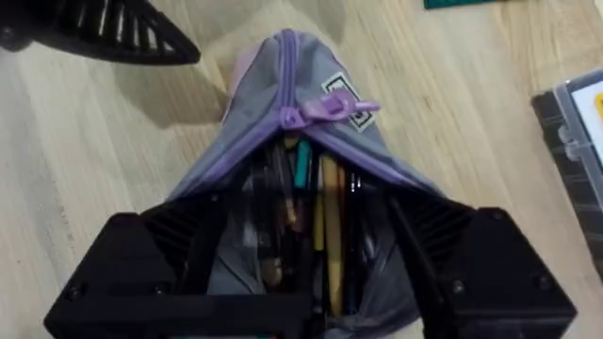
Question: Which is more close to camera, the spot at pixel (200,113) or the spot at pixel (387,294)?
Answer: the spot at pixel (387,294)

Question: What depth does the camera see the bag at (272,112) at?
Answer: about 19.1 cm

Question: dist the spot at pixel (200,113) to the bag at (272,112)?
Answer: about 9.4 cm

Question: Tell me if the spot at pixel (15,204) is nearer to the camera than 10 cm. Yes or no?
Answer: no

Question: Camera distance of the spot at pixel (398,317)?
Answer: about 19.3 cm

